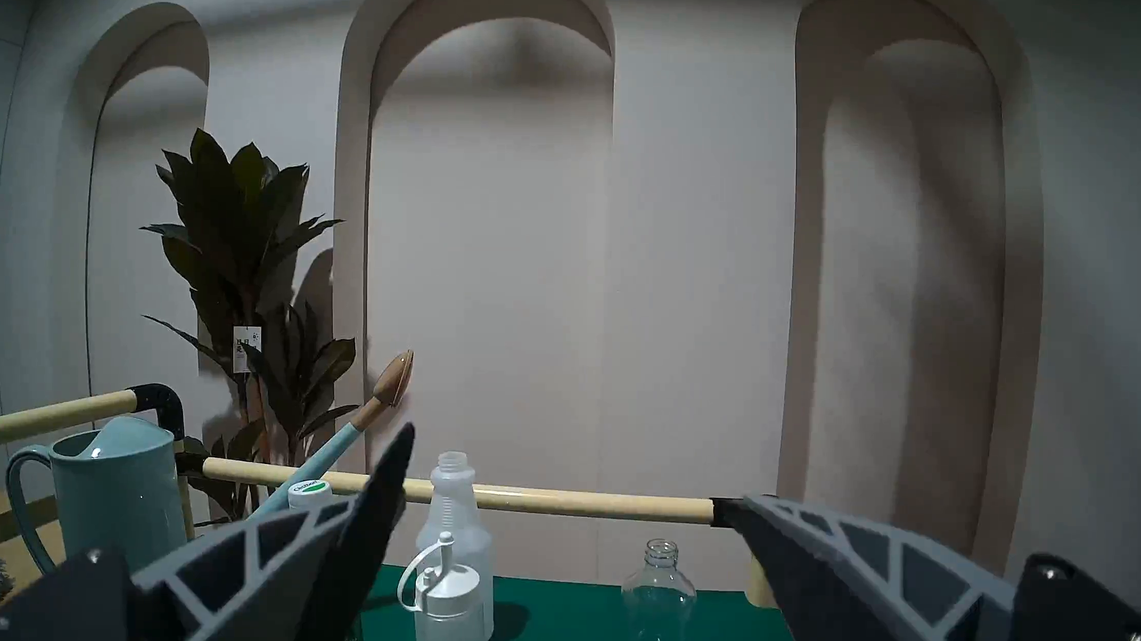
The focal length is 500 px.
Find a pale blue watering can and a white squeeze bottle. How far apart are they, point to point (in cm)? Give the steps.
Pale blue watering can: at (115, 476), depth ≈ 34.7 cm
White squeeze bottle: at (448, 593), depth ≈ 34.7 cm
Difference in the image plane ≈ 29.1 cm
Depth difference = 34.7 - 34.7 = 0.0 cm
Straight-line distance = sqrt(difference in the image plane^2 + depth difference^2) = sqrt(29.1^2 + 0.0^2) = 29.1 cm
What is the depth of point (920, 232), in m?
1.463
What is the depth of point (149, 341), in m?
1.681
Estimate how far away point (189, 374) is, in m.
1.665
